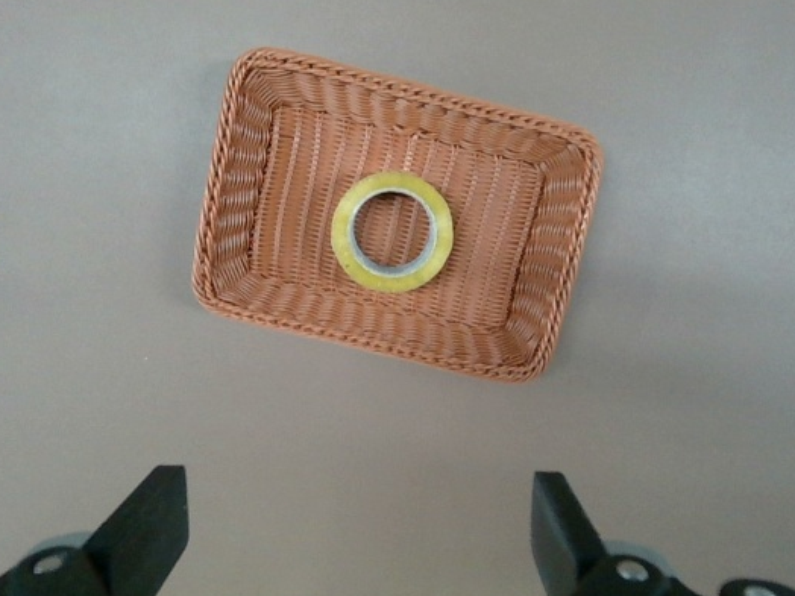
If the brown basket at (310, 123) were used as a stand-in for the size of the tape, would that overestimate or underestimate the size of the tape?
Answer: overestimate
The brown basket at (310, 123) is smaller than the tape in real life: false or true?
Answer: false
